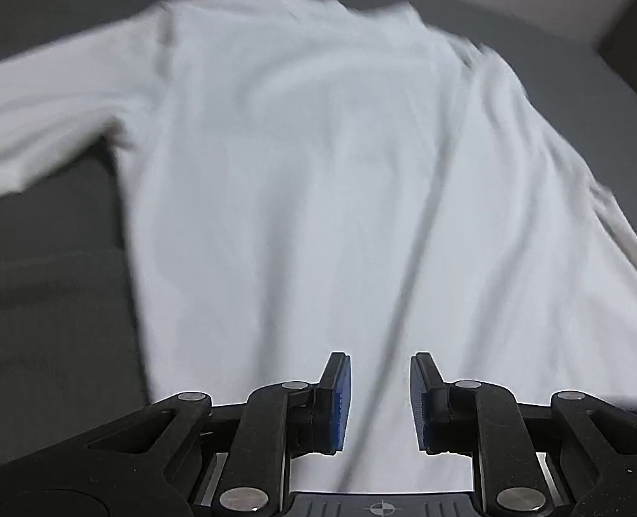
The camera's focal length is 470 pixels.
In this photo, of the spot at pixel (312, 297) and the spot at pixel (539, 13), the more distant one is the spot at pixel (539, 13).
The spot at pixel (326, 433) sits 0.098m from the camera.
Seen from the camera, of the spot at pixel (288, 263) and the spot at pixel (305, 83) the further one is the spot at pixel (305, 83).
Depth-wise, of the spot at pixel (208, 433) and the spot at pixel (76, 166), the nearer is the spot at pixel (208, 433).
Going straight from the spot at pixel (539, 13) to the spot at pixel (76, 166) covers 2.465m.
